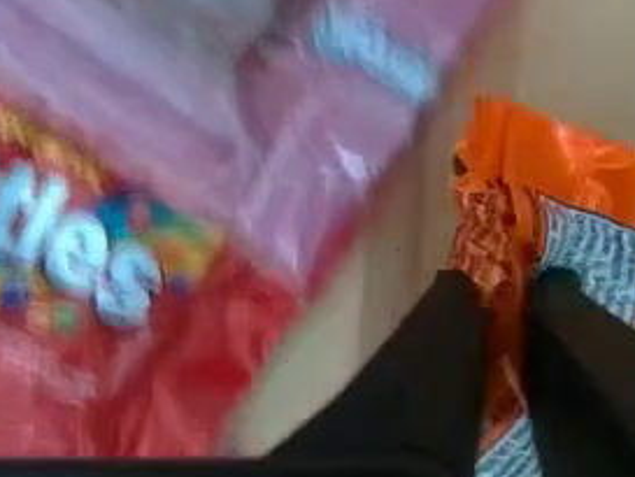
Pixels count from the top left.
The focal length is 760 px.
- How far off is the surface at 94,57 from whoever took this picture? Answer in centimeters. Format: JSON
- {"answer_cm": 11.9}
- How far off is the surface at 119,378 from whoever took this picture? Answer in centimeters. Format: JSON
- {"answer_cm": 12.3}
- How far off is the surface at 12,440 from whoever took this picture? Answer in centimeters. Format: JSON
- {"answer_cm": 12.6}
